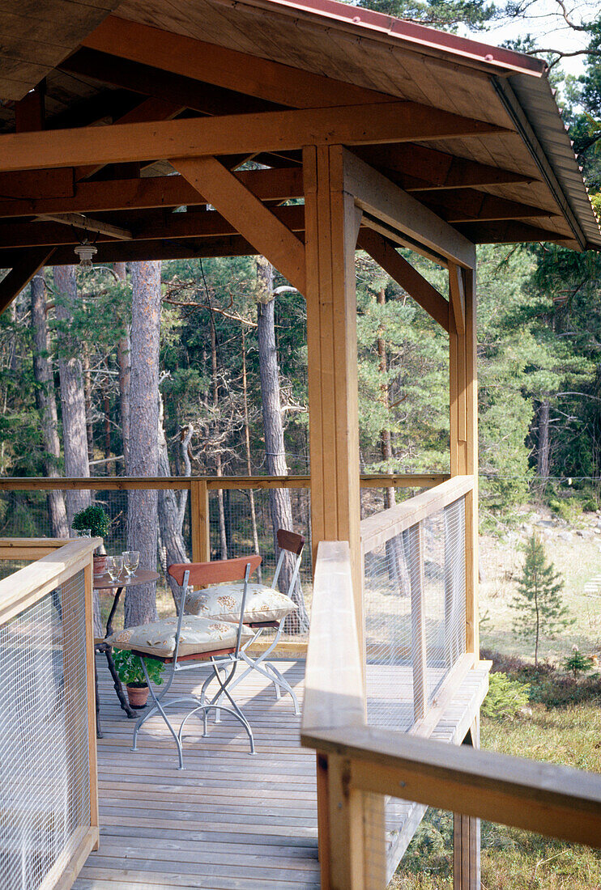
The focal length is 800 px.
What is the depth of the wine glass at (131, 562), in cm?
463.7
